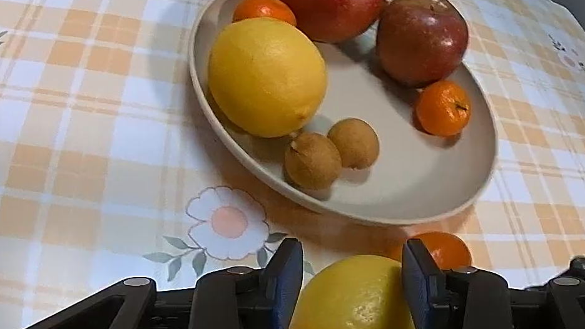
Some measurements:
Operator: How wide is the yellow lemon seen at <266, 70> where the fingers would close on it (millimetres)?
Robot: 59 mm
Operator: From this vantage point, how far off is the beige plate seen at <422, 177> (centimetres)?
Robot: 27.6 cm
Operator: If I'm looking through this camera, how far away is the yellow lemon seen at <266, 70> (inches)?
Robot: 8.3 in
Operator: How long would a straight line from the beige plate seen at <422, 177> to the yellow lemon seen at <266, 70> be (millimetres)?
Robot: 118 mm
